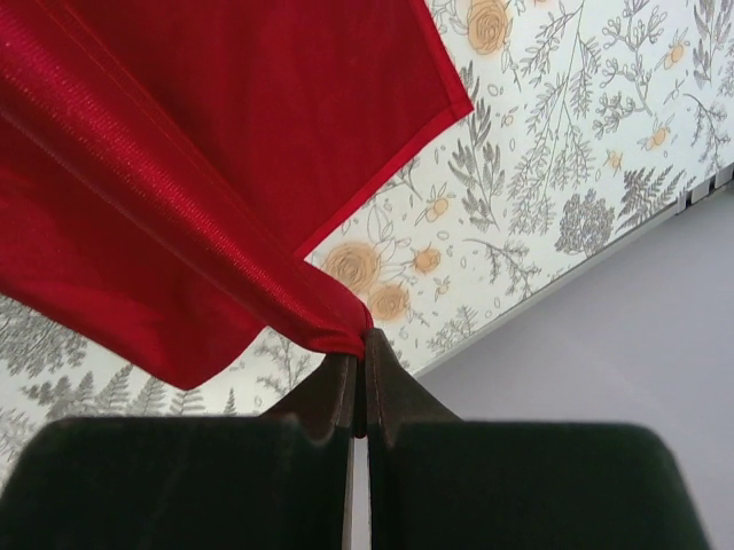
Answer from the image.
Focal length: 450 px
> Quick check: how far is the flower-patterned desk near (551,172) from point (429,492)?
Approx. 322mm.
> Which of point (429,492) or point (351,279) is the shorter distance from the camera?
Point (429,492).
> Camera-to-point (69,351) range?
Approx. 238mm.
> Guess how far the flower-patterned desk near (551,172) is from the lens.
Approx. 314mm.
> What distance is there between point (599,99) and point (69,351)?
Approx. 359mm.
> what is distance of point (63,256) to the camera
Approx. 201mm.
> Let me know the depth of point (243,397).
Approx. 298mm.
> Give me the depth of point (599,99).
Approx. 301mm.
